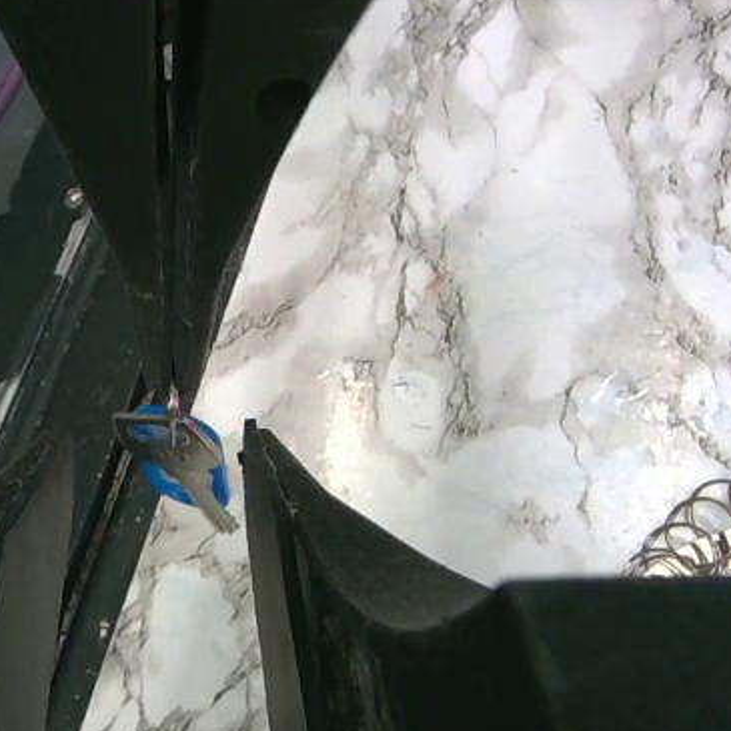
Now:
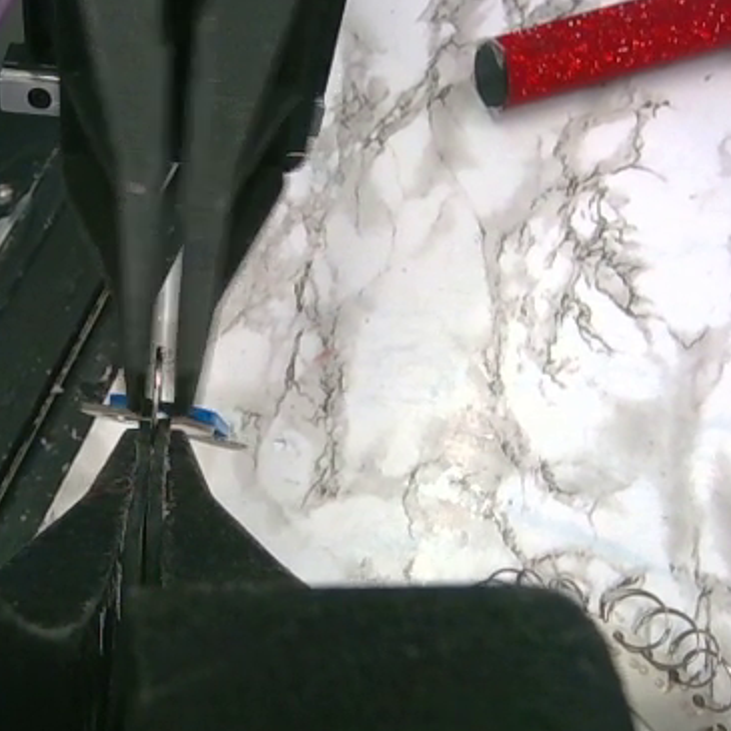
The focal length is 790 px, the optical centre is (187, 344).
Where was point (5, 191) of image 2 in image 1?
[75, 194]
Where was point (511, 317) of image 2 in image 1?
[658, 191]
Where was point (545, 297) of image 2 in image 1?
[699, 159]
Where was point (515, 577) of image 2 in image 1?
[727, 490]
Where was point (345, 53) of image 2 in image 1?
out of view
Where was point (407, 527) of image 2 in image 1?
[572, 454]
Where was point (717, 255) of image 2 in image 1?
out of view
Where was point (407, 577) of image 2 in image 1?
[583, 514]
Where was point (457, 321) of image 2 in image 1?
[590, 210]
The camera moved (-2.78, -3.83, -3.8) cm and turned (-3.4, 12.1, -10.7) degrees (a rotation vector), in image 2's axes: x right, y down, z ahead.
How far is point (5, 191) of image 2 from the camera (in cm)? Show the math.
Same point in image 1: (75, 194)
Lens distortion: small
Without the rotation = (75, 194) rotated by (3.4, -12.1, 10.7) degrees = (-68, 100)
Shift in y = 100 − 191 = -91 px
Pixels from centre = 100 − 344 = -244 px
Depth = (focal length × move down − pixels from centre × move ahead) / shift = (790 × (-3.83) − (-244) × (-3.8)) / (-91) = (-3025.7 − 927.2) / (-91) = -3952.9 / (-91) = 43.4 cm
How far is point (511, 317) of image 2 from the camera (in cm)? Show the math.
Same point in image 1: (658, 191)
Lens distortion: small
Without the rotation = (658, 191) rotated by (3.4, -12.1, 10.7) degrees = (480, 227)
Shift in y = 227 − 317 = -90 px
Pixels from centre = 227 − 344 = -117 px
Depth = (focal length × move down − pixels from centre × move ahead) / shift = (790 × (-3.83) − (-117) × (-3.8)) / (-90) = (-3025.7 − 444.6) / (-90) = -3470.3 / (-90) = 38.6 cm
